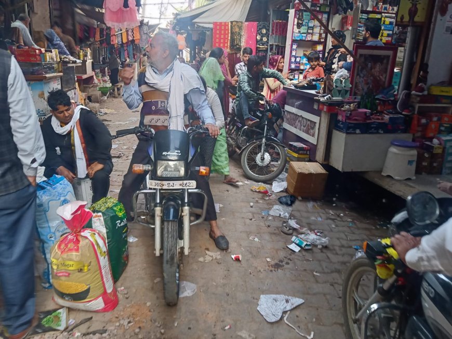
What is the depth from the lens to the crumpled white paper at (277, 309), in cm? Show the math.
Opposite edges: (258, 302), (304, 302)
Real span parallel to the image plane ≈ 37.2 cm
Apparent span = 304 - 258 = 46 px
Focal length ≈ 360 px
Distance from the camera = focal length · real span / apparent span = 360 · 37.2 / 46 = 291.1 cm
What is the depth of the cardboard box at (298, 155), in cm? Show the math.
Opposite edges: (286, 152), (309, 155)
Real span parallel to the image plane ≈ 36.6 cm
Apparent span = √((309 - 286)² + (155 - 152)²) = 23 px
Distance from the camera = focal length · real span / apparent span = 360 · 36.6 / 23 = 572.9 cm
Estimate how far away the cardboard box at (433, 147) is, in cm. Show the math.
Opposite edges: (420, 144), (443, 150)
Real span parallel to the image plane ≈ 30.5 cm
Apparent span = √((443 - 420)² + (150 - 144)²) = 24 px
Distance from the camera = focal length · real span / apparent span = 360 · 30.5 / 24 = 457.5 cm
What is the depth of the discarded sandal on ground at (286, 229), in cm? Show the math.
Opposite edges: (280, 229), (293, 229)
Real span parallel to the image plane ≈ 16.2 cm
Apparent span = 293 - 280 = 13 px
Distance from the camera = focal length · real span / apparent span = 360 · 16.2 / 13 = 448.6 cm
